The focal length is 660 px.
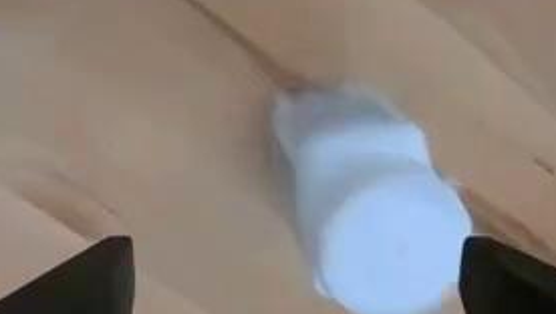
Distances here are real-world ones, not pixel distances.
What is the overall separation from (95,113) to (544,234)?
179 millimetres

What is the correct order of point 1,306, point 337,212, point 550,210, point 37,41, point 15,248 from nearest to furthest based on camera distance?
point 1,306 < point 337,212 < point 37,41 < point 15,248 < point 550,210

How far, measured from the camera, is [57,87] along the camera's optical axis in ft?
0.710

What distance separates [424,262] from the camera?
0.526ft

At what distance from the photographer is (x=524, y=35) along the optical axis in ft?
0.779

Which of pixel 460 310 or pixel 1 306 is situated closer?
pixel 1 306

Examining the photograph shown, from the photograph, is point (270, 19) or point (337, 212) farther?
point (270, 19)

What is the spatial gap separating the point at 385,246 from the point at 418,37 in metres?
0.099

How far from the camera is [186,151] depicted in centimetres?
23.1

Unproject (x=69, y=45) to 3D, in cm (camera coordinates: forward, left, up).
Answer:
(21.3, 6.9, 3.7)

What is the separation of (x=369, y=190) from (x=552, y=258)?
0.486ft

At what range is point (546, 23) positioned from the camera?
238 mm

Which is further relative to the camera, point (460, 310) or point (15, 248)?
point (460, 310)

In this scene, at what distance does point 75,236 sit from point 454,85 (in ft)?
0.481

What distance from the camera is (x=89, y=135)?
22.3 cm

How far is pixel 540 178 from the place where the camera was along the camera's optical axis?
0.256 metres

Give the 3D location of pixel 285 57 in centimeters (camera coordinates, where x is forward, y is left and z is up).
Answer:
(22.6, -0.2, 3.4)

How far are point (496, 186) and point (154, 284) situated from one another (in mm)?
135

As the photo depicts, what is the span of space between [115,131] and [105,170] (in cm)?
1.5

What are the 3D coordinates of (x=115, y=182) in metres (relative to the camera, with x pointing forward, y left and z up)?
(0.230, 0.058, -0.009)

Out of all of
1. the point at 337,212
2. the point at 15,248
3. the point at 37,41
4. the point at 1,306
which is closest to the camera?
the point at 1,306

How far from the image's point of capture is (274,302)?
255mm

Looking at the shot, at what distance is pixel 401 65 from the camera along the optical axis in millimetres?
234
